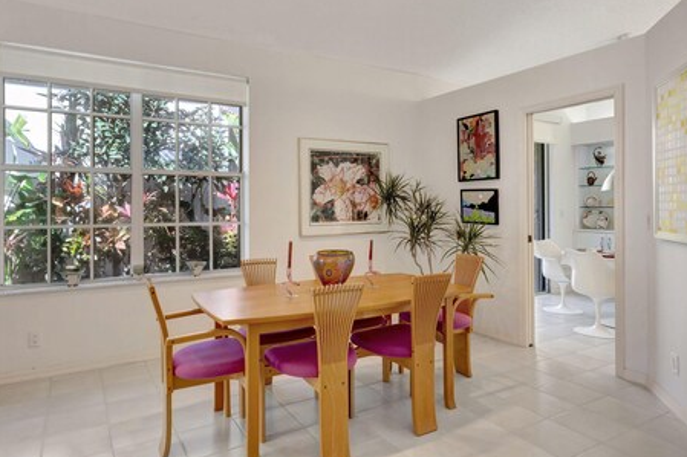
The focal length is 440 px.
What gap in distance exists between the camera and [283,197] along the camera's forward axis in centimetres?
434

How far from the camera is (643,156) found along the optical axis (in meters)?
3.07

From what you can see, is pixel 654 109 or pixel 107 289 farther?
pixel 107 289

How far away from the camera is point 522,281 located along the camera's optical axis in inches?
161

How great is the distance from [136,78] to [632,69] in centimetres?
388

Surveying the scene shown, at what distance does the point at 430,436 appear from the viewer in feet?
8.39

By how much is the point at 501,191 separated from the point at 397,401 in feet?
7.34

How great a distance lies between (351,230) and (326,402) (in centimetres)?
268

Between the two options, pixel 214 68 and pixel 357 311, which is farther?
pixel 214 68

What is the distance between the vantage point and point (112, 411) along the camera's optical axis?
9.38ft

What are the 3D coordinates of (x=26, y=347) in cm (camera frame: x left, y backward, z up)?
(237, -332, -88)

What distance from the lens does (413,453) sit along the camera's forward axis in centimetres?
239

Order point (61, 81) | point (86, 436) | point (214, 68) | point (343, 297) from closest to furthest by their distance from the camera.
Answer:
point (343, 297), point (86, 436), point (61, 81), point (214, 68)

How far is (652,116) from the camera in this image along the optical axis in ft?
9.60

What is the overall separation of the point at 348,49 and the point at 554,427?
3641 millimetres

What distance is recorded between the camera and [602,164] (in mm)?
6252

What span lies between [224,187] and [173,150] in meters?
0.57

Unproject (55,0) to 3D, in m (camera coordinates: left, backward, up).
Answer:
(2.19, -3.17, 1.74)

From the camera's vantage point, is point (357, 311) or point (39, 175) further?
point (39, 175)

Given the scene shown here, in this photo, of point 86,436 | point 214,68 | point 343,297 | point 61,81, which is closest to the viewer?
point 343,297

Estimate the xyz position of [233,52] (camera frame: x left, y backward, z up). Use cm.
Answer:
(104, -398, 166)

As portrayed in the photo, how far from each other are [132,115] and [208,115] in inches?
25.8

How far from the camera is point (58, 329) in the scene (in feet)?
11.2
